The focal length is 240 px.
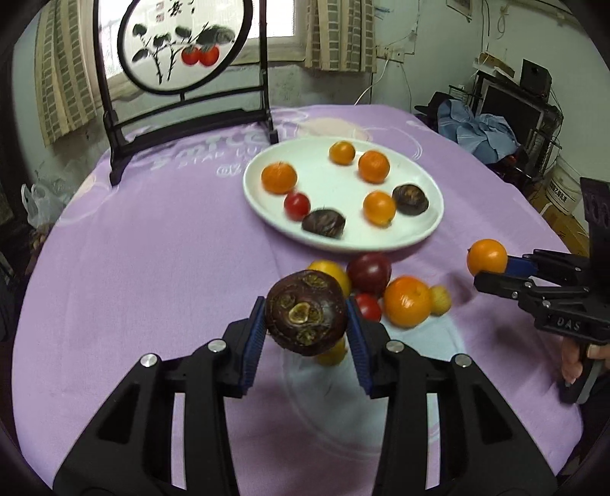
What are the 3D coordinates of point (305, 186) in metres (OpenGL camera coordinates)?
(0.002, 0.073, -0.304)

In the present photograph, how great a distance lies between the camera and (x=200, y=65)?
1.014ft

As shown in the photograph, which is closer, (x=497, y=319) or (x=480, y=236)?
(x=497, y=319)

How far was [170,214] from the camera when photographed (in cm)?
26.7

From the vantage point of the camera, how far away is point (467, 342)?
0.161m

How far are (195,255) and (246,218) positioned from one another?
2.87 inches

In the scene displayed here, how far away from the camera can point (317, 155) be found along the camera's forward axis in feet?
1.165

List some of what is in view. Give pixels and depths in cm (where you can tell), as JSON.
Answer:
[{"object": "purple tablecloth", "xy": [153, 248], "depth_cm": 22.7}, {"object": "dark brown water chestnut", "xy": [306, 312]}, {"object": "white oval plate", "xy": [427, 229], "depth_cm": 21.7}, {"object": "cherry tomato", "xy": [296, 205], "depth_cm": 23.8}, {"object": "blue cloth", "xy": [477, 130], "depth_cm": 81.3}, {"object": "round painted screen", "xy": [183, 46]}]

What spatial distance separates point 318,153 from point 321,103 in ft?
2.848

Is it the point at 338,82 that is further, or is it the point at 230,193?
the point at 338,82

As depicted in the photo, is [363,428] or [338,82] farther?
[338,82]

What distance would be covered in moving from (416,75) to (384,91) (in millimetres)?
257

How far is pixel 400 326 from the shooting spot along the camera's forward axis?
0.178m

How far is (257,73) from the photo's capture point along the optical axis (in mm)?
833

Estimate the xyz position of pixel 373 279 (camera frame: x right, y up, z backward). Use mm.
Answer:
(55, -30, -181)

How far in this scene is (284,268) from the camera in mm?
217

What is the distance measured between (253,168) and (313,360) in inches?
9.36

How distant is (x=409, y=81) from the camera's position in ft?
3.309
